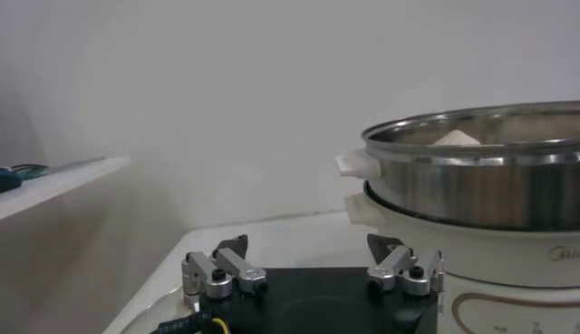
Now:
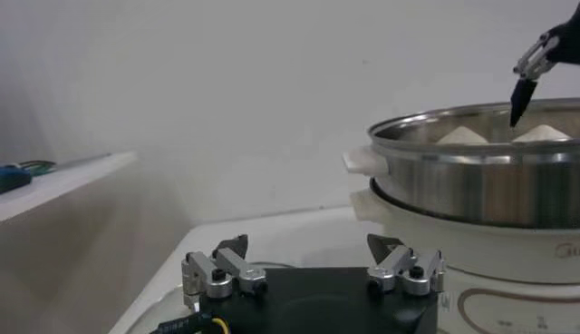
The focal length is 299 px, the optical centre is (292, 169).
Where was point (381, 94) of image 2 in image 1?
[377, 98]
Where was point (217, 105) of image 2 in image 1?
[213, 109]
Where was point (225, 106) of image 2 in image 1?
[220, 110]
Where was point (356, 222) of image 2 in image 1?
[350, 226]
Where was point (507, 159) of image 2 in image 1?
[501, 160]
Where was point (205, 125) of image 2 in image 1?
[200, 129]
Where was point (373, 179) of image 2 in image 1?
[367, 182]
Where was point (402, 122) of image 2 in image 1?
[396, 126]
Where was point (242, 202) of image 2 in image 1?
[237, 207]
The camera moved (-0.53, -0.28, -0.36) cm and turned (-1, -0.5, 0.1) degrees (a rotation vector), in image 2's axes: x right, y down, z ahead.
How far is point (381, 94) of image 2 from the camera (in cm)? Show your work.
Match in image 1: (377, 98)
Lens distortion: small
Corrected for the turn = (377, 98) rotated by (1, 0.5, -0.1) degrees = (380, 92)
Shift in y = 92 - 94 = -2 px, too small to triangulate
Estimated depth ≈ 66.0 cm
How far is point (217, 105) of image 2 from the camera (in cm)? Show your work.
Match in image 1: (213, 109)
Lens distortion: small
Corrected for the turn = (213, 109) rotated by (1, 0.5, -0.1) degrees = (215, 104)
Shift in x = 215 - 217 = -2 px, too small to triangulate
Estimated depth ≈ 66.9 cm
